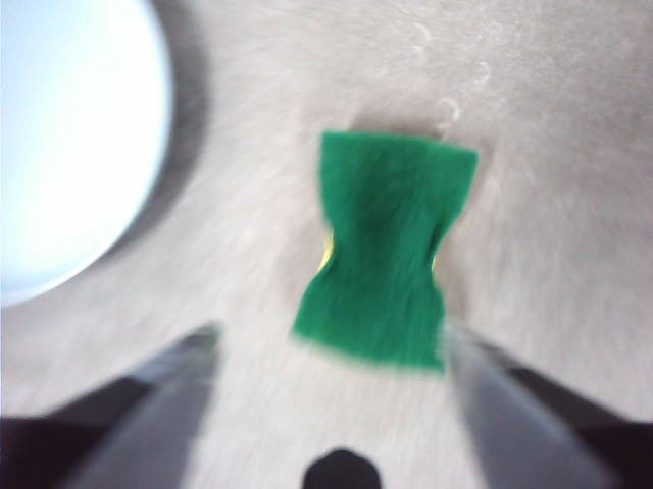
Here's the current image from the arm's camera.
does the gripper's pointing line pass within 10 mm of the cloth seen at (x=385, y=251)
Reply YES or NO.

NO

In the direction the gripper is pointing, how far off is the cloth seen at (x=385, y=251)?

59 mm

